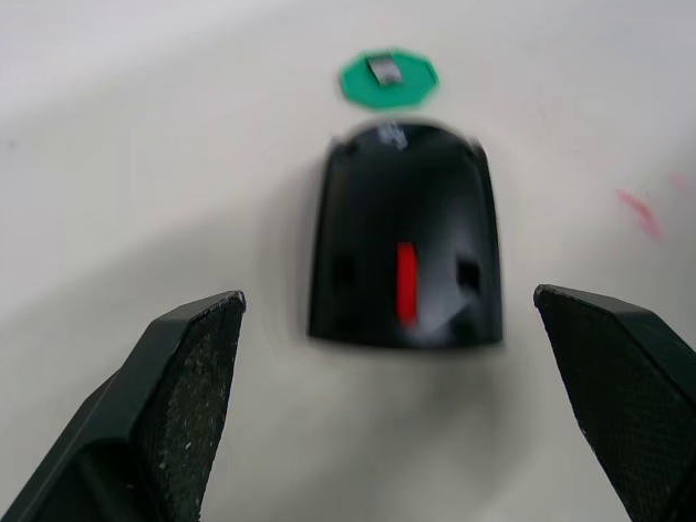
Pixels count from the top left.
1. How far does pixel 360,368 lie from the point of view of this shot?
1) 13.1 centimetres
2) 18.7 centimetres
1) 13.1 centimetres
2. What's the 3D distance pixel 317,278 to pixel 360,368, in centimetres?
3.0 centimetres
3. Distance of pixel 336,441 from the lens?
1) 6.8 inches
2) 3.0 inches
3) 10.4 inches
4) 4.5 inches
4) 4.5 inches
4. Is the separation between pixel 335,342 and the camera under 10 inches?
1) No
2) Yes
2) Yes
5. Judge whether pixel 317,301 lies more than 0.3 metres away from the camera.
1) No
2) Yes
1) No
